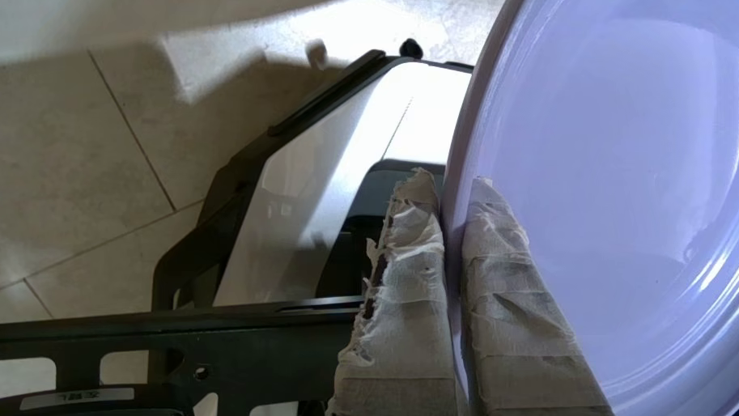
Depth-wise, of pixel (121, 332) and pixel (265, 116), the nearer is pixel (121, 332).
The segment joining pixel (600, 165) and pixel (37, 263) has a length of 634 mm.
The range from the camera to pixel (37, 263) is 609 mm.
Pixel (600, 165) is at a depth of 168 mm.
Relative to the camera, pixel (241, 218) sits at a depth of 456 mm.
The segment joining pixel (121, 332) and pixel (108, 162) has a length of 427 mm.
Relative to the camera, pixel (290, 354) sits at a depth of 261 mm.
